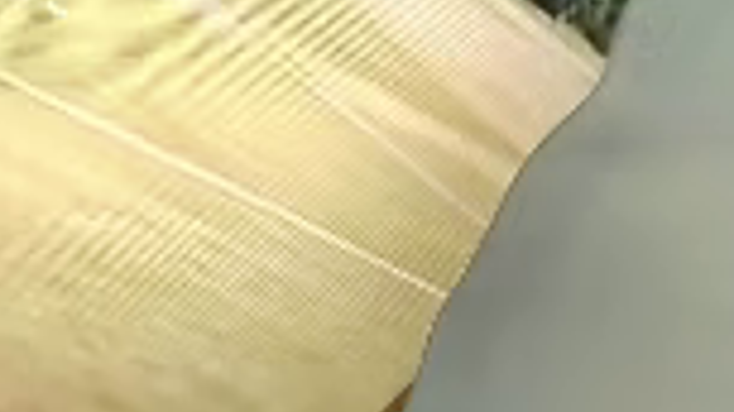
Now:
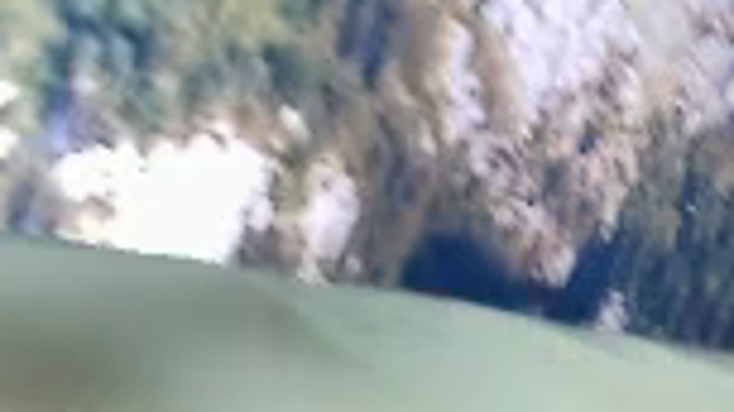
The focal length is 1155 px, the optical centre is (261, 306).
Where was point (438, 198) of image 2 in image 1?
out of view
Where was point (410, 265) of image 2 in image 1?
out of view
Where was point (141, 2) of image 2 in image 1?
out of view
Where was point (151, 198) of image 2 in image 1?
out of view
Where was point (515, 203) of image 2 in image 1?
out of view
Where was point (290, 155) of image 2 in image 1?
out of view
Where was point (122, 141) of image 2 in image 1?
out of view
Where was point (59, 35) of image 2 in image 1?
out of view
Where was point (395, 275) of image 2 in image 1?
out of view
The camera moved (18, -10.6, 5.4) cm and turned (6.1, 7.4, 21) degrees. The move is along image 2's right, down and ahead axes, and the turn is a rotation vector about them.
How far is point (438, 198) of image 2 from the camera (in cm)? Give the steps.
Match in image 1: out of view, so can't triangulate
Depth by eye: about 30.4 cm
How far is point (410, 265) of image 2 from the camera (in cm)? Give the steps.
Match in image 1: out of view, so can't triangulate
Depth by eye: about 30.3 cm
